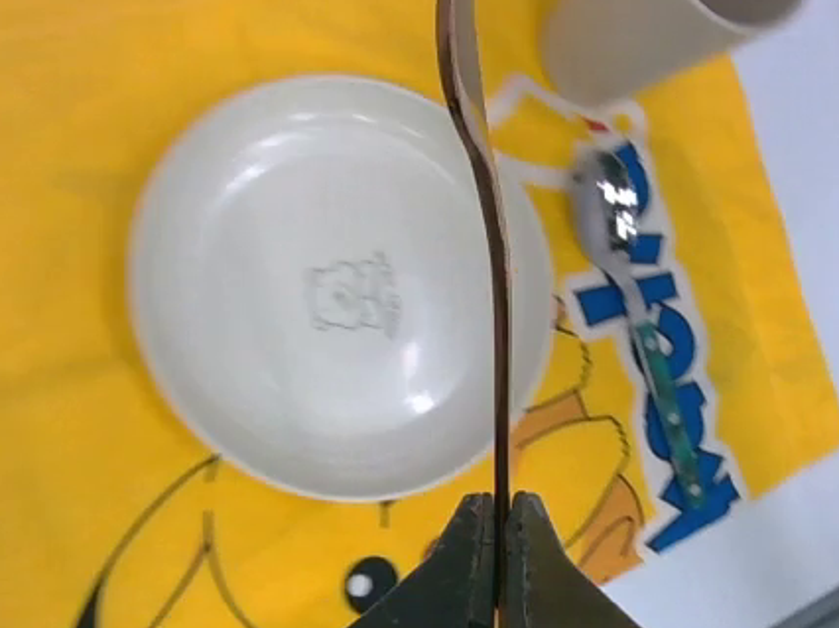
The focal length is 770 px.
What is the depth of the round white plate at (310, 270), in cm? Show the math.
Real span ≈ 19.2 cm
Edges: (311, 77), (311, 495)
Span in the image = 495 − 77 = 418 px
Distance = focal length × real span ÷ span in the image = 770 × 19.2 ÷ 418 = 35.4 cm
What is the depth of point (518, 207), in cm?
39.7
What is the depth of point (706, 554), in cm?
47.1
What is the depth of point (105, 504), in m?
0.337
